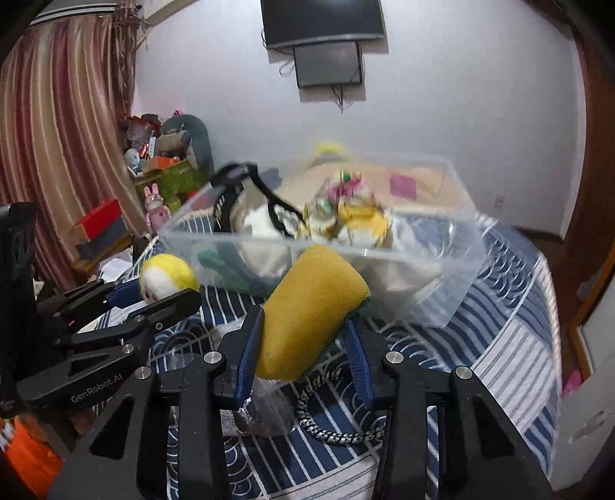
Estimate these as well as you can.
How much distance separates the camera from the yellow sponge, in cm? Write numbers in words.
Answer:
ten centimetres
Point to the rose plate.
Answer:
no rose plate visible
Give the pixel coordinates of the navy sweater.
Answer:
not in frame
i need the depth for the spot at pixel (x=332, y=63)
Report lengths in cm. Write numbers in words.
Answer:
one hundred four centimetres
